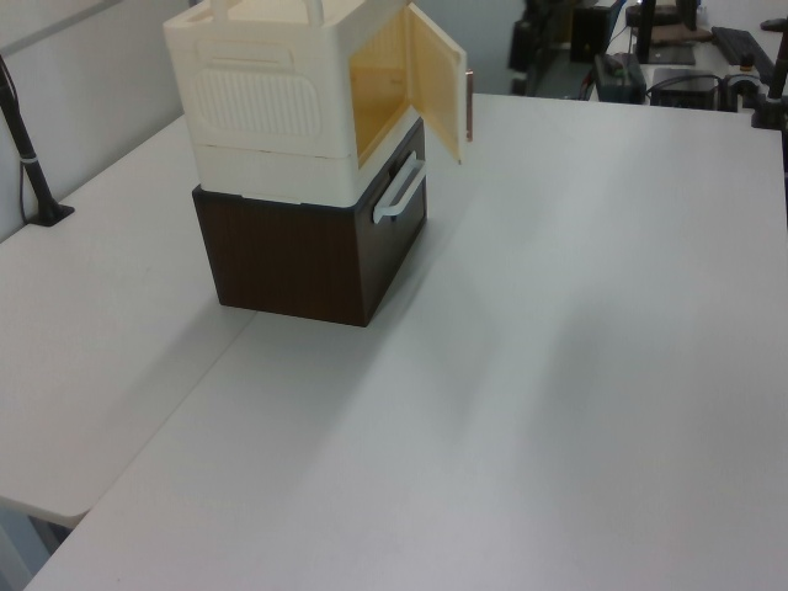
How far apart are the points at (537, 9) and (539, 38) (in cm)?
4.0
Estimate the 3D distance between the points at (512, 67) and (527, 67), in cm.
1.9
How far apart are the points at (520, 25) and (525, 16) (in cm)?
2.5
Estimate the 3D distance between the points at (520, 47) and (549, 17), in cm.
6.0
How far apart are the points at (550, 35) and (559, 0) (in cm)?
10.0
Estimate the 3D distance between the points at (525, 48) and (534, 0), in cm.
5.7
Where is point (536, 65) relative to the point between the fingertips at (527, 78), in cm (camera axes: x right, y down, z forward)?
1.6, -2.4, 2.3
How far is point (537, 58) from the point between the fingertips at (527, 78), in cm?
3.9
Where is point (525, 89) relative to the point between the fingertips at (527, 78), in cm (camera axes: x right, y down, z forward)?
-1.0, 2.5, -3.6
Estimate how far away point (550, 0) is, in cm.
91.1
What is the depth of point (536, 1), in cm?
91.4
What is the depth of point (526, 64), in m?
0.939
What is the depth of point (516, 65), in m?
0.947
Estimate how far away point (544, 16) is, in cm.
94.3
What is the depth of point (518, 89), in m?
0.986
